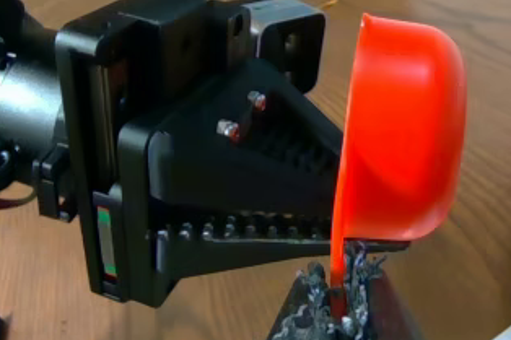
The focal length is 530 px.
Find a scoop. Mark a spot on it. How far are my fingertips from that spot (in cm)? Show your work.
Where the fingertips would meet: at (323, 321), depth ~ 9.5 cm
Scoop: at (407, 88), depth ~ 9.8 cm
Forward = object depth - fingertip depth = 9.8 - 9.5 = 0.3 cm
Right of the fingertips ~ 1.5 cm
Down from the fingertips ~ -4.2 cm
Distance = sqrt(forward**2 + right**2 + down**2) = sqrt(0.3**2 + 1.5**2 + (-4.2)**2) = 4.5 cm
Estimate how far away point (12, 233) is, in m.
0.71
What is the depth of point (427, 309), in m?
0.36
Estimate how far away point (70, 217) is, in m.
0.17
